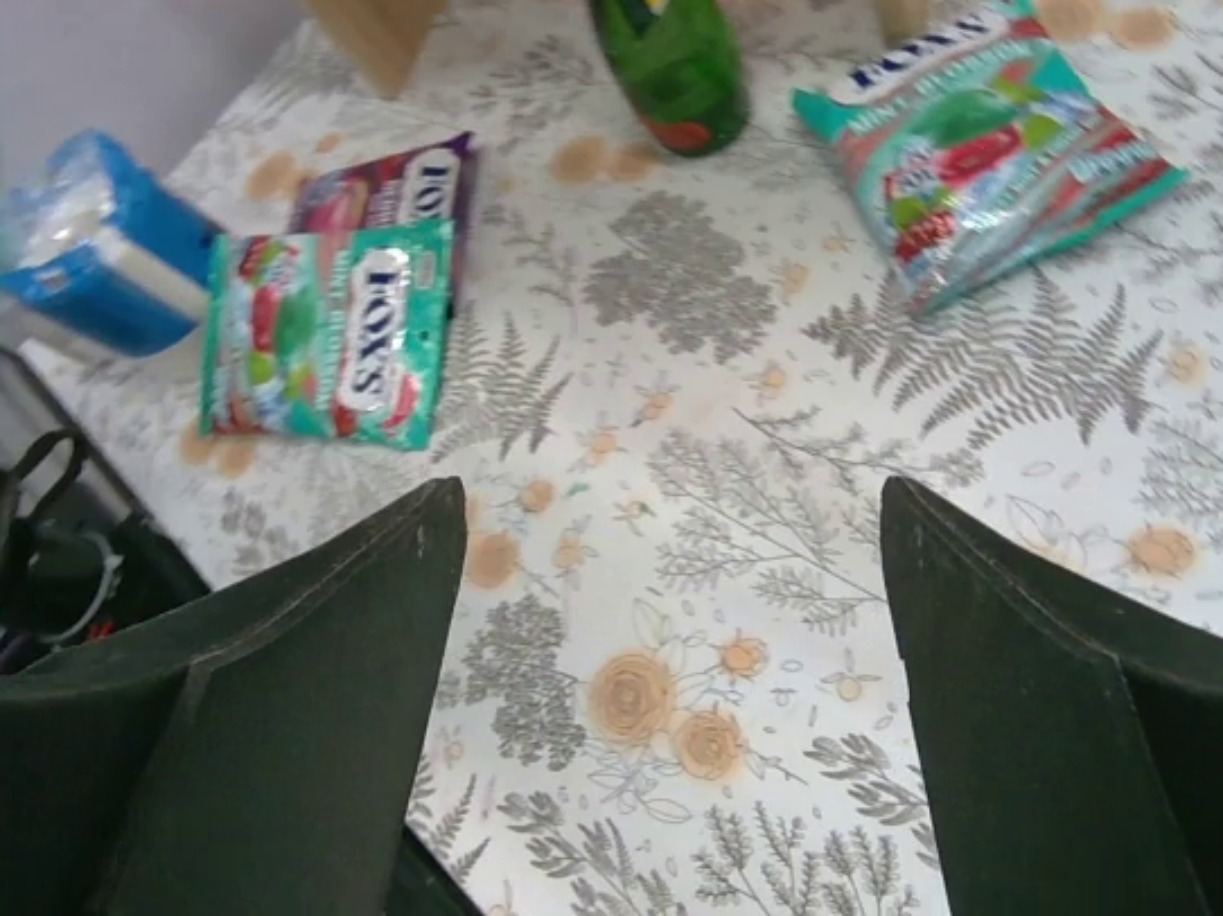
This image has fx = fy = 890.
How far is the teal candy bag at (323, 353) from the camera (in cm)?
53.9
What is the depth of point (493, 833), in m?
0.389
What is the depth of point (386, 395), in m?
0.506
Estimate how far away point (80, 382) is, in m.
0.653
